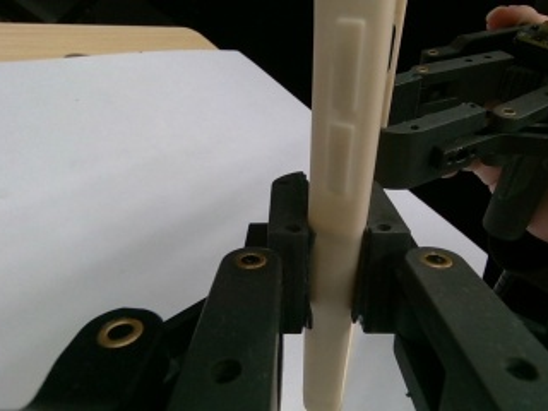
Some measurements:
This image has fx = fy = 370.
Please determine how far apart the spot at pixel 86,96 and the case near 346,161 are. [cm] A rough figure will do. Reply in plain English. As the crow flies, the spot at pixel 86,96 to the case near 346,161 is 36 centimetres.
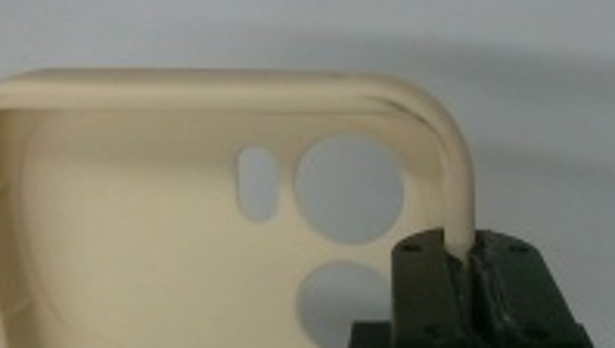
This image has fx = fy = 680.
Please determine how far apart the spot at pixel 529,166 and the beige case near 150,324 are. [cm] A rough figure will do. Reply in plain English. As the crow flies, the spot at pixel 529,166 to the beige case near 150,324 is 11 centimetres.
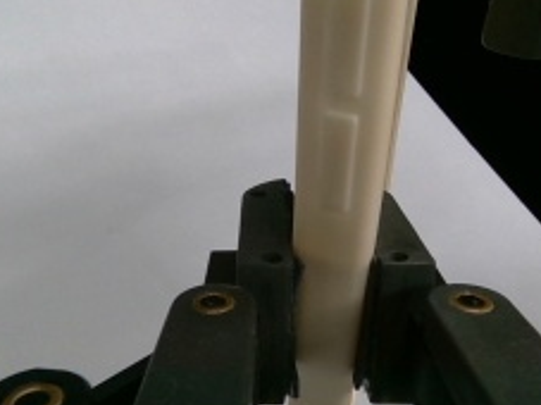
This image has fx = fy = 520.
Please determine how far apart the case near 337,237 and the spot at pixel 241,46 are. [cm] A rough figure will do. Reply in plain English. As the crow flies, the case near 337,237 to the spot at pixel 241,46 is 33 centimetres.
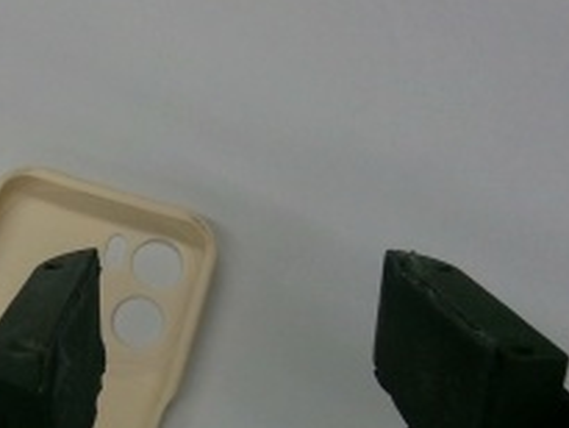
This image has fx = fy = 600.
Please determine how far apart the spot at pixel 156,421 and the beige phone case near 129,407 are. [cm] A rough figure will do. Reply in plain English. As the crow flies, the spot at pixel 156,421 to the beige phone case near 129,407 is 1 centimetre.
